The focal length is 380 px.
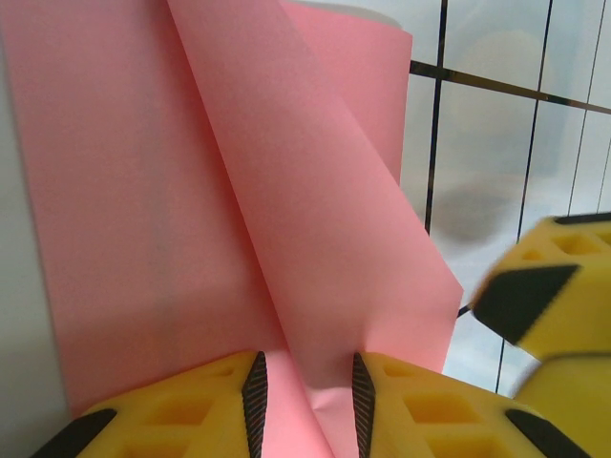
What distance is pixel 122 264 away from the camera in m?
0.069

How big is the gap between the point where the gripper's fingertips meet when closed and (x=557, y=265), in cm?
6.9

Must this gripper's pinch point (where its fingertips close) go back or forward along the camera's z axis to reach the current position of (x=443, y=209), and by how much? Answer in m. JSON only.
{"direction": "forward", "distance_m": 0.053}

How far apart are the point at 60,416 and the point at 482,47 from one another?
0.565 feet

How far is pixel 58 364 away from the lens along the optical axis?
0.212 ft

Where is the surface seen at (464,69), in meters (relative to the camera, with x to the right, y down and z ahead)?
(0.059, -0.060, 0.138)

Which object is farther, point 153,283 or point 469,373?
point 469,373

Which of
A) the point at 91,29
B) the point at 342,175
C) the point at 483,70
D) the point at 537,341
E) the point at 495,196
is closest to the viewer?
the point at 91,29

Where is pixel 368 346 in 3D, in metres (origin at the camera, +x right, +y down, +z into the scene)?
(0.017, 0.031, 0.100)

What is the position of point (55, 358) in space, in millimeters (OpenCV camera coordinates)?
(-43, 22, 64)

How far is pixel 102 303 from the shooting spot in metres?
0.068

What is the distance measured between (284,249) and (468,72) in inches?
4.28

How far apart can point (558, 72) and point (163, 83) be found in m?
0.226

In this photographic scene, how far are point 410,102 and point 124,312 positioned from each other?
0.101 meters

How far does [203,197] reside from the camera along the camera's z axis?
0.254 feet

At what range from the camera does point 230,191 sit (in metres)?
0.081

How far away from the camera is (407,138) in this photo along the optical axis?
0.122m

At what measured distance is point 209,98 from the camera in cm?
7.2

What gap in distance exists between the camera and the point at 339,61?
9.6 cm

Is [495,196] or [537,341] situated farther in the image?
[495,196]

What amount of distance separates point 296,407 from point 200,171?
0.241 ft

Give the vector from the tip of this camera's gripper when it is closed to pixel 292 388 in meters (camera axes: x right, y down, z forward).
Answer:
(-0.005, 0.010, 0.012)

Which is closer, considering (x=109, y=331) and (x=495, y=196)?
(x=109, y=331)

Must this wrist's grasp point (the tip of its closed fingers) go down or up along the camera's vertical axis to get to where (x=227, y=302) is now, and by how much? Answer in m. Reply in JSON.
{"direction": "up", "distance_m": 0.018}

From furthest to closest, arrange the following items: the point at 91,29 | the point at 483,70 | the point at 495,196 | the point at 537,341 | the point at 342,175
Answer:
the point at 495,196
the point at 483,70
the point at 537,341
the point at 342,175
the point at 91,29

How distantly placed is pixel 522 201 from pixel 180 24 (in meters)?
0.200

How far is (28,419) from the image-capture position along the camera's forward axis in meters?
0.063
